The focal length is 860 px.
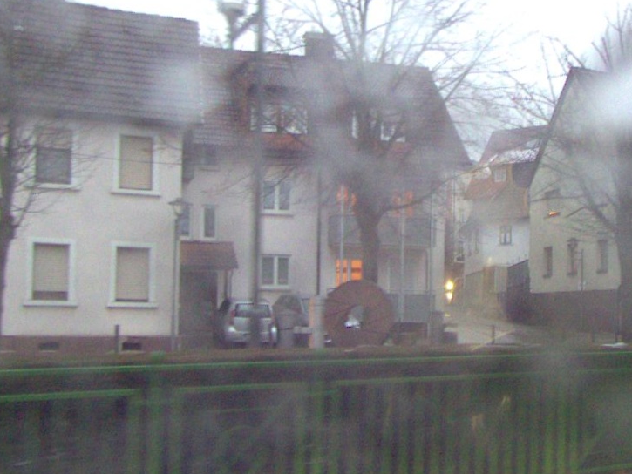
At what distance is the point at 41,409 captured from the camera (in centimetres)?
438

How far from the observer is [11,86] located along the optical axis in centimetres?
1503

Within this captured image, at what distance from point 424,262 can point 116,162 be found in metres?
14.0

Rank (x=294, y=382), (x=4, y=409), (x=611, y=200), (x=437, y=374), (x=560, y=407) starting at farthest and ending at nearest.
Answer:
(x=611, y=200) > (x=560, y=407) > (x=437, y=374) > (x=294, y=382) > (x=4, y=409)

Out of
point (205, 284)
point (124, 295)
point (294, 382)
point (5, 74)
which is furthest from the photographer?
point (205, 284)

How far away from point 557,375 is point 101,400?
3.24 meters

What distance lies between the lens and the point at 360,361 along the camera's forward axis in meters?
5.33

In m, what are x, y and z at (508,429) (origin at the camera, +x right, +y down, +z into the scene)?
(1.35, 1.29, 5.88)

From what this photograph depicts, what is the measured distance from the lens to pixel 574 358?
20.5 ft

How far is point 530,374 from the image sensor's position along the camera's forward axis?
19.7ft

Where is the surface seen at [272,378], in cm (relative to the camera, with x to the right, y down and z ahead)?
(-25, 79, 494)

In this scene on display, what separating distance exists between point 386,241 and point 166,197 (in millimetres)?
11649

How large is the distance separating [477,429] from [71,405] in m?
2.75

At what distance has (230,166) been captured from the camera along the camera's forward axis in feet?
105

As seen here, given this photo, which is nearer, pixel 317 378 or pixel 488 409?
pixel 317 378

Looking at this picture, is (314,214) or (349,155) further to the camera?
(314,214)

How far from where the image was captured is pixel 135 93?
23.8 m

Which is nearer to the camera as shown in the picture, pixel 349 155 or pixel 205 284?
pixel 349 155

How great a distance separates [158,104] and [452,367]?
19.2m

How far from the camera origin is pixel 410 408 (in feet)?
18.0

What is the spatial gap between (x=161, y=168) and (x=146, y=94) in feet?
6.45

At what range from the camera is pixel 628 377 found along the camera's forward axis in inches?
257

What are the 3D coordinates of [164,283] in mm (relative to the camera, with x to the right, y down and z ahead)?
(-4134, 1241, 23645)
